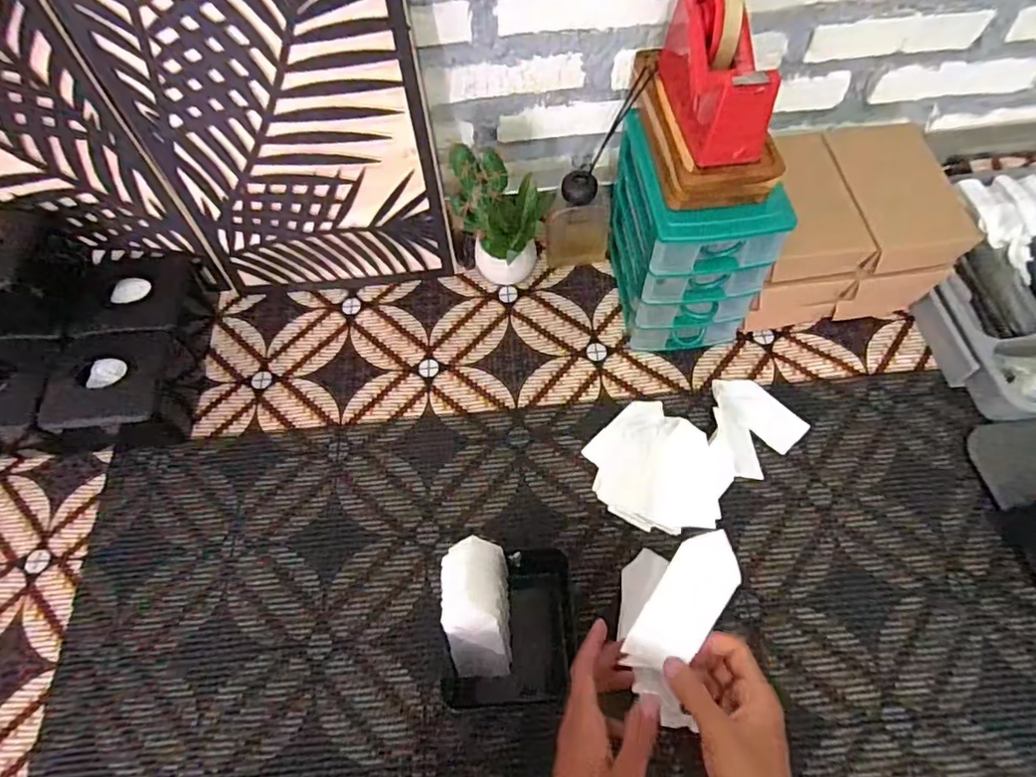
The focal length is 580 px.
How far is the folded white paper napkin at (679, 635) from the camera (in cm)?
41.9
